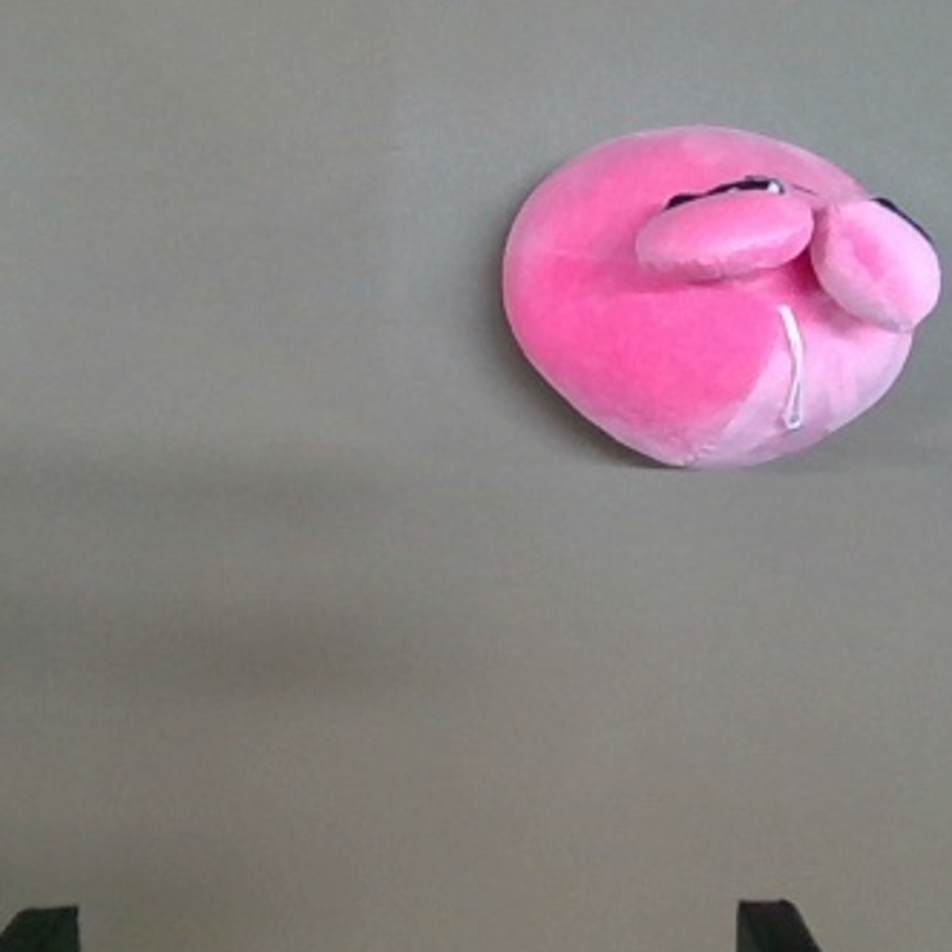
[request] How wide must the gripper open to fit around the pink toy at pixel (711, 289)? No need to be exact.
[reply] Probably around 18 centimeters.
[request] depth from camera for the pink toy at pixel (711, 289)
No need to be exact.
[reply] Around 44 centimeters.
